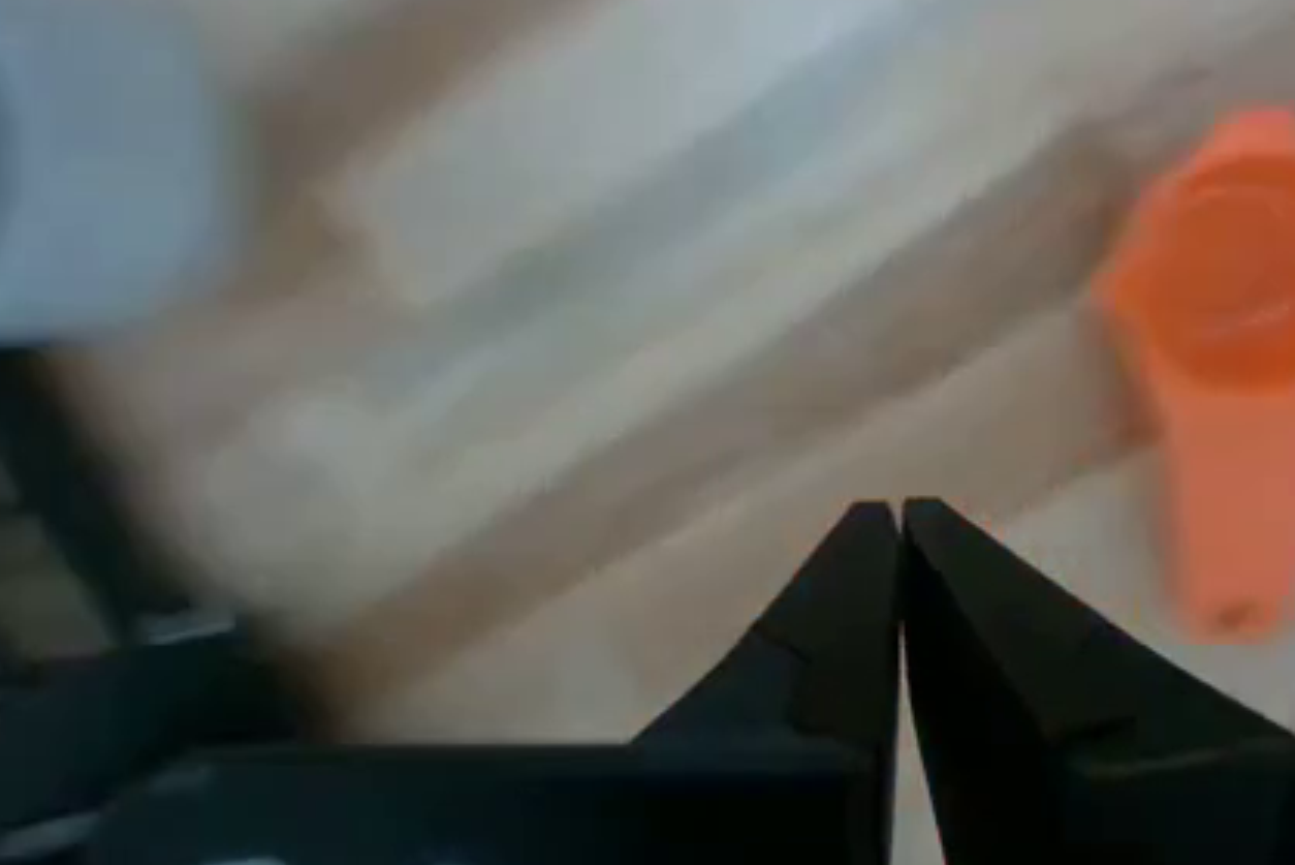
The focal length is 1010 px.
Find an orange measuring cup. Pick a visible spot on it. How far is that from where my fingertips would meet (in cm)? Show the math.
Where the fingertips would meet: pixel (894, 547), depth ~ 11.0 cm
Orange measuring cup: pixel (1243, 283), depth ~ 23.8 cm
Forward = object depth - fingertip depth = 23.8 - 11.0 = 12.8 cm
Right of the fingertips ~ 9.5 cm
Down from the fingertips ~ -4.0 cm
Distance = sqrt(forward**2 + right**2 + down**2) = sqrt(12.8**2 + 9.5**2 + (-4.0)**2) = 16.4 cm
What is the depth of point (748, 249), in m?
0.27
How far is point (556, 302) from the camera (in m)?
0.28
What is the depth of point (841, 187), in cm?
26.5
